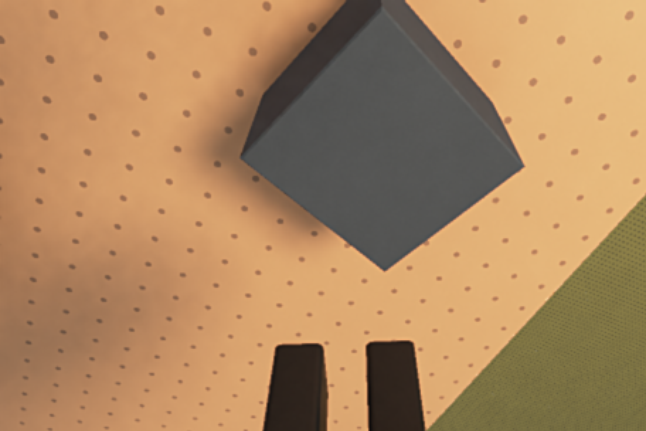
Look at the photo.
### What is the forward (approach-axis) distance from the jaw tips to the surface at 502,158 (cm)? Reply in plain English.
Roughly 6.9 centimetres.

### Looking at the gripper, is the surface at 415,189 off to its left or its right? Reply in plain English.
Looks like right.

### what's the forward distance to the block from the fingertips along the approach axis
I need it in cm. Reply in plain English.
About 7.0 centimetres along the axis.

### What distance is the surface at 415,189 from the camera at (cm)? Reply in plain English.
I'd estimate 16.3 centimetres.

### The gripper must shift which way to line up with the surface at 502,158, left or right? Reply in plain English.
For the surface at 502,158, it's right.

